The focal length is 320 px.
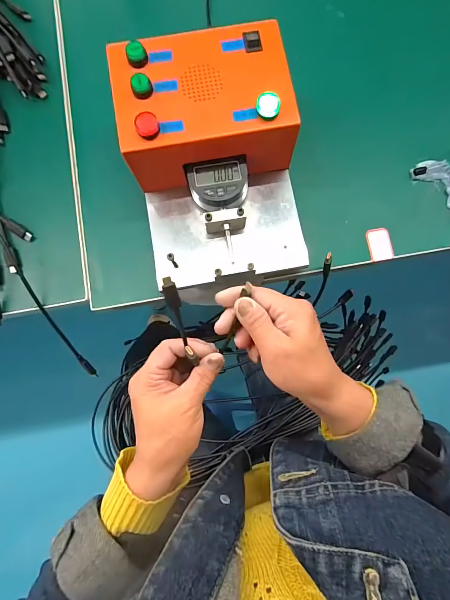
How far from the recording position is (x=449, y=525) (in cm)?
17.5

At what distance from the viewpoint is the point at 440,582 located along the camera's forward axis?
156mm

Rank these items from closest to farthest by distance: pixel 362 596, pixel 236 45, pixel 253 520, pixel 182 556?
1. pixel 362 596
2. pixel 182 556
3. pixel 253 520
4. pixel 236 45

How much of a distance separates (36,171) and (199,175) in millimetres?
195

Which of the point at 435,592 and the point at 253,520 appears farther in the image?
the point at 253,520

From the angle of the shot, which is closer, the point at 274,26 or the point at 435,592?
the point at 435,592

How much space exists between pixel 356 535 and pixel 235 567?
0.244 ft

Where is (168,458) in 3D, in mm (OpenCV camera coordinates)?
(-43, 122, 247)

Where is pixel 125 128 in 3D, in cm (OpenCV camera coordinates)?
(-8.0, -14.0, 26.7)

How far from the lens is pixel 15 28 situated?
0.386 meters

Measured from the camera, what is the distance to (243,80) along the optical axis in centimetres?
27.4

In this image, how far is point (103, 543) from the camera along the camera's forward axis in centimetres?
25.0

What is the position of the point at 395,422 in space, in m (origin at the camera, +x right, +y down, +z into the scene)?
(0.137, 0.098, 0.248)

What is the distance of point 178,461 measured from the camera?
25.2 centimetres

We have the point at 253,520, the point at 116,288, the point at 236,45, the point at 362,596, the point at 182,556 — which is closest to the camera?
the point at 362,596

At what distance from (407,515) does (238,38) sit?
382 millimetres

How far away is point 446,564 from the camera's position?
15.9 centimetres

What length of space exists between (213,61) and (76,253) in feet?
0.737

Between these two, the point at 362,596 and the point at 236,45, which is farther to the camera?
the point at 236,45

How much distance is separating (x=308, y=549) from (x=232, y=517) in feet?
0.216

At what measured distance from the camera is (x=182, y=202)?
0.327 meters

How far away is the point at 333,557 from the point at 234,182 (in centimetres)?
28.0

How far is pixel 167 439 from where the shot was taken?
0.245 meters
